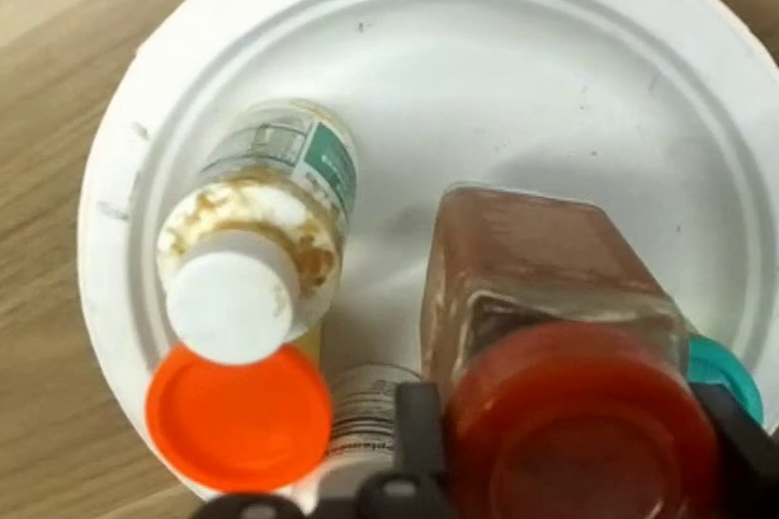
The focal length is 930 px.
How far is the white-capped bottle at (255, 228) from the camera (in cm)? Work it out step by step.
Actual size ≈ 3.8 cm
Edge pixels: (194, 185), (337, 285)
Size in the image = √((337 - 194)² + (285 - 185)²) = 174 px
Depth = focal length × actual size / size in the image = 930 × 3.8 / 174 = 20.3 cm
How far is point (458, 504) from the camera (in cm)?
14.7
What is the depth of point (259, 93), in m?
0.263
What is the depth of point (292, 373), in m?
0.245
